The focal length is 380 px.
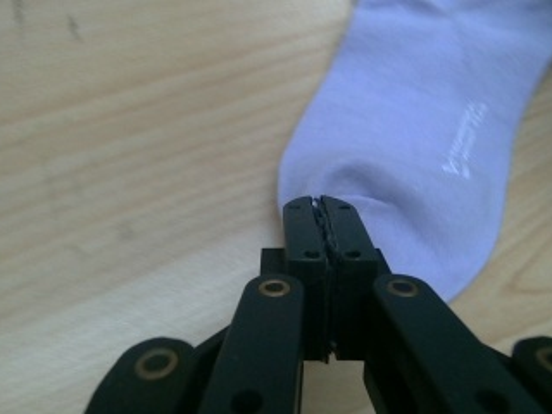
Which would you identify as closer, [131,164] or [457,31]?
[131,164]

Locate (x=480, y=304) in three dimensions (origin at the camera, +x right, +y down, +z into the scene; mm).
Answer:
(68, 33, 124)

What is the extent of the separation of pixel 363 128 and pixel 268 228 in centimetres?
5.2

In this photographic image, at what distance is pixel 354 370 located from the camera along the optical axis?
116 millimetres

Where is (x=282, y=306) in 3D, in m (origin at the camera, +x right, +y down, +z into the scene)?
(0.001, 0.018, 0.067)

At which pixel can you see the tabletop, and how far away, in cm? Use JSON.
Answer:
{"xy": [87, 130], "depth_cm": 14.3}

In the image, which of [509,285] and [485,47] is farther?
[485,47]

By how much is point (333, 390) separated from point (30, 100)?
15.4 centimetres

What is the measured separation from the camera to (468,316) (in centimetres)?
12.1

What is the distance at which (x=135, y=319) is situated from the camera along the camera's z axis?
0.117 metres

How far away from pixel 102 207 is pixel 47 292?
32mm

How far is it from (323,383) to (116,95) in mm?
131

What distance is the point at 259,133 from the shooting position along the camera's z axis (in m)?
0.148

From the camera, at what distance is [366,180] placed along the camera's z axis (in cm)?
12.4

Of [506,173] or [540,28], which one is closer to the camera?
[506,173]

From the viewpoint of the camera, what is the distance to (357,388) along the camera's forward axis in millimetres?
113

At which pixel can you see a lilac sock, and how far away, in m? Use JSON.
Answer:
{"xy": [420, 130], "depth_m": 0.143}

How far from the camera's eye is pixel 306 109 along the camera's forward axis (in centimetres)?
15.3

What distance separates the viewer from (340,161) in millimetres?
126
